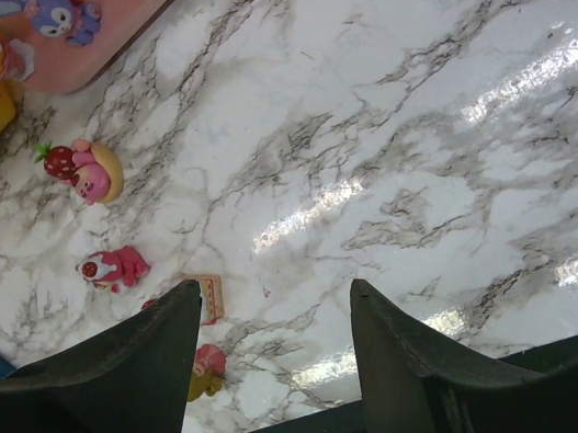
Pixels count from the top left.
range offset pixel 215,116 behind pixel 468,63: 9 cm.
